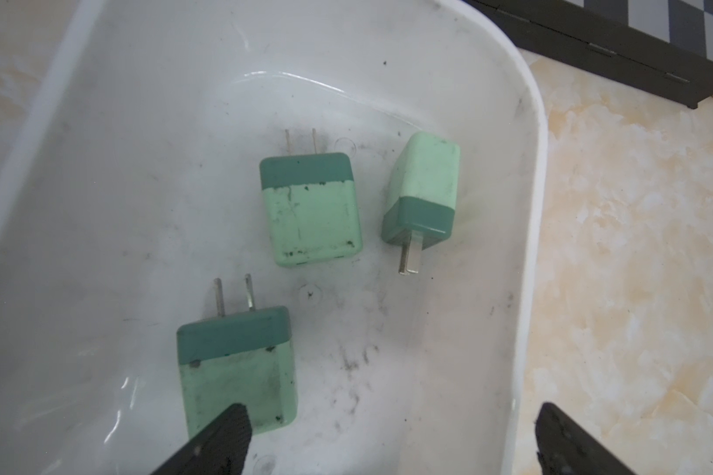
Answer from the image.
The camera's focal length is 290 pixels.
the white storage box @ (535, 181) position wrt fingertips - right: 6 cm / up: 6 cm / forward: 6 cm
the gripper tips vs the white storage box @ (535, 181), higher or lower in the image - lower
